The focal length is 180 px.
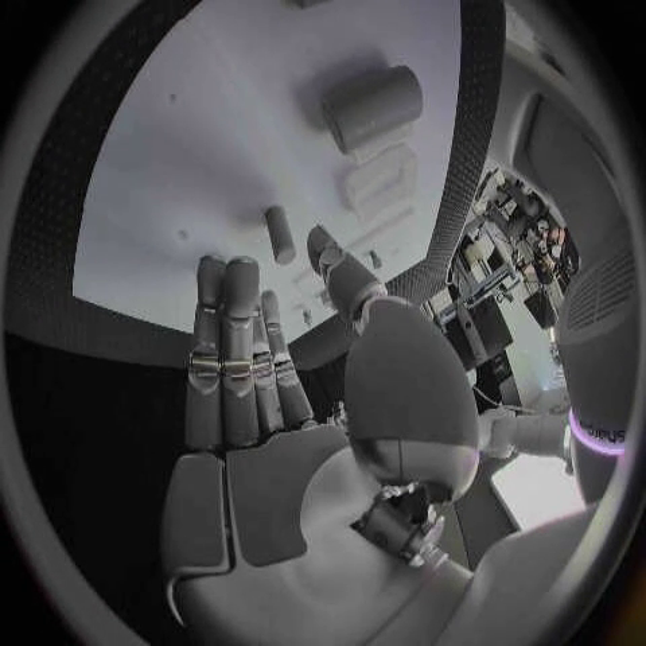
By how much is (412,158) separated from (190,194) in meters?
0.185

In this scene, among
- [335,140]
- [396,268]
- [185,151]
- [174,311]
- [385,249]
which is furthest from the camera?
[396,268]

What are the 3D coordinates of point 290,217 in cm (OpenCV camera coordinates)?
(-2.6, -7.7, 15.3)

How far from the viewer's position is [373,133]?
8.5 centimetres

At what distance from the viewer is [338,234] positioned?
7.65 inches

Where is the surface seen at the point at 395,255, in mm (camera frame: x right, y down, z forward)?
(123, -86, 266)

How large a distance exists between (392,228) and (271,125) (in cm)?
17.0

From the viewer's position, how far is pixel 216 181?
0.093m

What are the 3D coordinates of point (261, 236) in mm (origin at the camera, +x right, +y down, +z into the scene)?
(-50, -61, 148)

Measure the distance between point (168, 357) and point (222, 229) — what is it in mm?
256

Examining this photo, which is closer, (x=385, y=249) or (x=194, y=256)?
(x=194, y=256)

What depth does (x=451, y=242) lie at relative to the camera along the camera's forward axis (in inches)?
12.81

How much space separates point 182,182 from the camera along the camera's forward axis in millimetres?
82

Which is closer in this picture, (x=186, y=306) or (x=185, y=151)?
(x=185, y=151)

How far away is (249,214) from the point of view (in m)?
0.126

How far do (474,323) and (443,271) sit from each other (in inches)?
34.04

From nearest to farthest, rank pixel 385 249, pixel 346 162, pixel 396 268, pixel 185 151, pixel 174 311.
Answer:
pixel 185 151, pixel 346 162, pixel 174 311, pixel 385 249, pixel 396 268

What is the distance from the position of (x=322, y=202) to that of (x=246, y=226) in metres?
0.070

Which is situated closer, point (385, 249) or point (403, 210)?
point (403, 210)

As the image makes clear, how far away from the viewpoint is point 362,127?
8.0cm

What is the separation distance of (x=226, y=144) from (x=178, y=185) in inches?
1.48

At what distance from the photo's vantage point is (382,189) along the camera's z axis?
0.155 m

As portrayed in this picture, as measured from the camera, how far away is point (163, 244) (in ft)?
0.346
